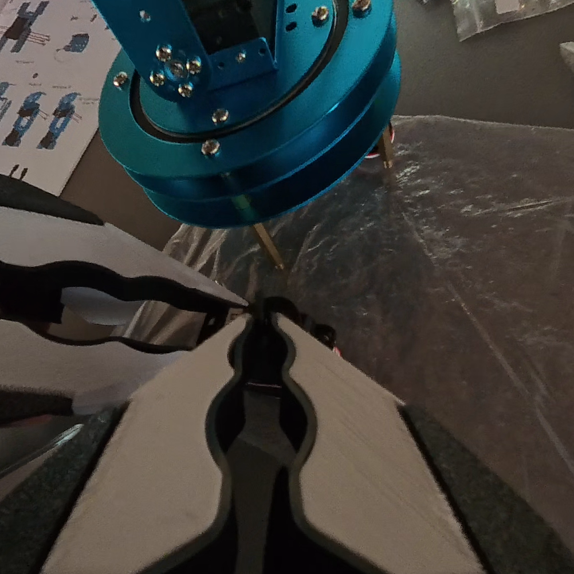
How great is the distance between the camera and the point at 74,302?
0.639ft

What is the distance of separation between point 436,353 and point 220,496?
133 mm

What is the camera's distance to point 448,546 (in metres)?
0.06

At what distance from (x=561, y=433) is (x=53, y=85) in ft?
1.36

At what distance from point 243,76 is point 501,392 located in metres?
0.15

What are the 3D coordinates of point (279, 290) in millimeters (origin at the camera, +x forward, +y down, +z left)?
(223, 3, 4)

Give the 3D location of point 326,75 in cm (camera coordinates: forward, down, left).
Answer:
(16.8, -6.8, -1.2)

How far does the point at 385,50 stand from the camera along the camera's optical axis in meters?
0.17

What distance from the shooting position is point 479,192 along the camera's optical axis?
0.703 feet

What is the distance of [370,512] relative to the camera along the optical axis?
6.8 cm

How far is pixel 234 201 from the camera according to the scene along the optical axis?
0.18 m

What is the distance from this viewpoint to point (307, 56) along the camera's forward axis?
175 mm

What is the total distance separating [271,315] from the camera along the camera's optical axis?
0.14m

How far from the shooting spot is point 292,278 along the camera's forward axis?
0.22 metres

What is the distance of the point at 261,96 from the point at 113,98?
72mm

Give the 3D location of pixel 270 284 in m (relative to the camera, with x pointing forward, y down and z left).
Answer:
(0.225, 0.001, 0.008)
